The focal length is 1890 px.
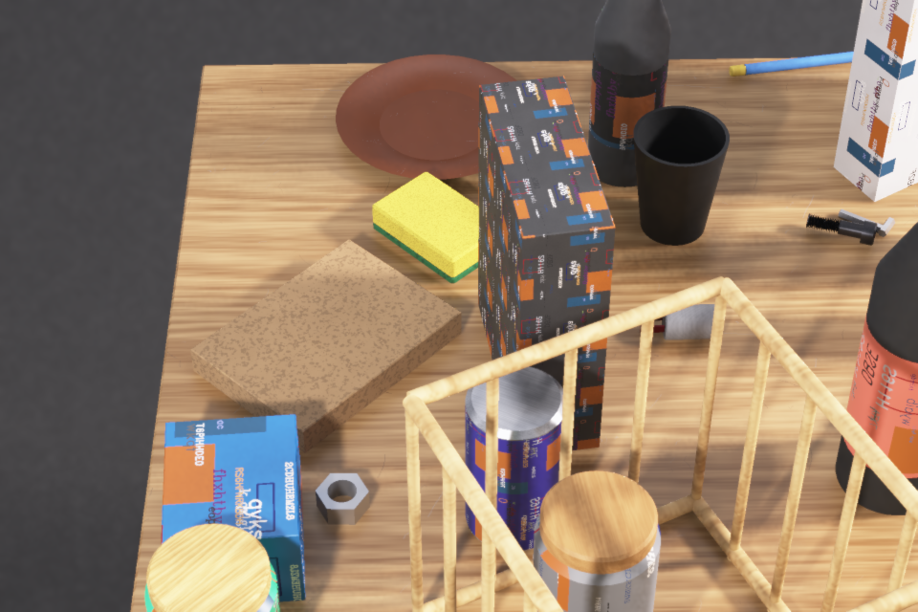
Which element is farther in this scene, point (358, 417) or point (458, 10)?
point (458, 10)

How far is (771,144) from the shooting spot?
1596 millimetres

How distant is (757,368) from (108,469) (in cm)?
154.1

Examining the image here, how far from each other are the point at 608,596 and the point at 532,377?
0.580 ft

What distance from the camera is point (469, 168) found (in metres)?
1.556

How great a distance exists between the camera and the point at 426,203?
1506 mm

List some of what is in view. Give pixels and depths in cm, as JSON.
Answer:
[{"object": "hex key", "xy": [861, 220], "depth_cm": 151.8}, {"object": "plug", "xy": [687, 323], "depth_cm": 141.6}]

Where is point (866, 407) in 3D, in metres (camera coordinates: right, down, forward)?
(0.271, 0.068, 1.259)

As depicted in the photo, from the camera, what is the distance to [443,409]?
1382 mm

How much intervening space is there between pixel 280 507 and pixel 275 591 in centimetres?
7.7

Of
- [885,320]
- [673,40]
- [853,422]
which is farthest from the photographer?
[673,40]

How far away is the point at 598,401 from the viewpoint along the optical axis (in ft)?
4.329

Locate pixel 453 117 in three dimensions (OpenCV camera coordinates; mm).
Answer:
(-4, -161, 1618)

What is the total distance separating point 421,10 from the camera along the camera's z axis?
3.278m

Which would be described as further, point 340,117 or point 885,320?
point 340,117

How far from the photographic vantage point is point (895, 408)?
1.239m

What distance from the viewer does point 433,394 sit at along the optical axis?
109.6cm

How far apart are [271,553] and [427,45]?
2.076 meters
